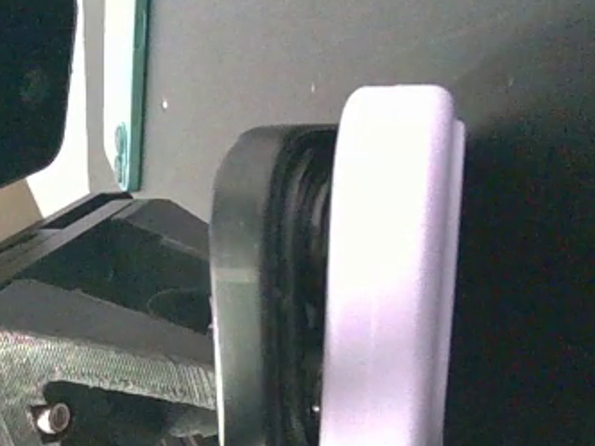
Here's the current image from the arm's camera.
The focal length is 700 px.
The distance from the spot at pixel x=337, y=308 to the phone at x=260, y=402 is 0.015 m.
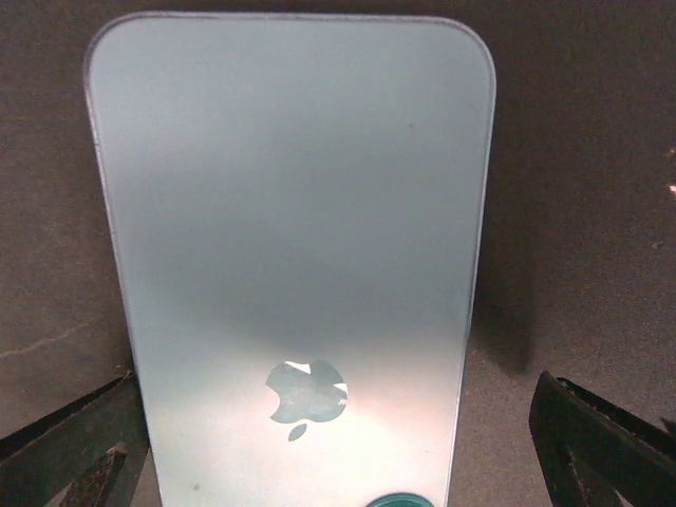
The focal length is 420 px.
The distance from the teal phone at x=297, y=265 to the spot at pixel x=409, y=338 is 0.029 m.
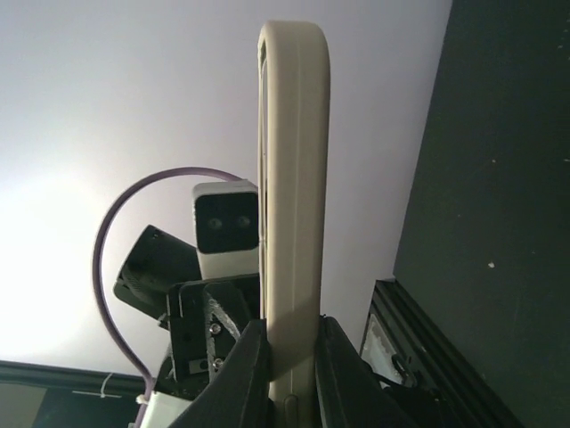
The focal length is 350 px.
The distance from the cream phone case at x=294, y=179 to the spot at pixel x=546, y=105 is 0.355 m.
